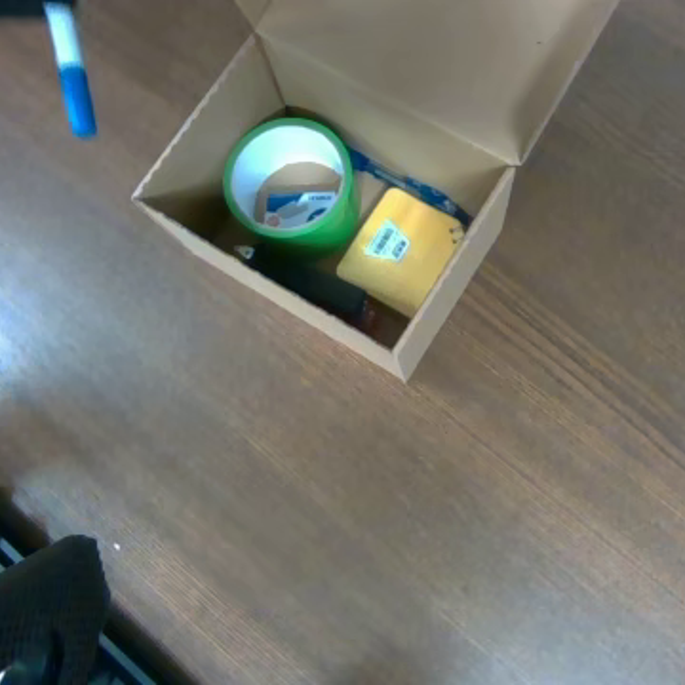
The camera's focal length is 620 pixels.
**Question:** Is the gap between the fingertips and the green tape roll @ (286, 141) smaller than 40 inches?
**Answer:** Yep.

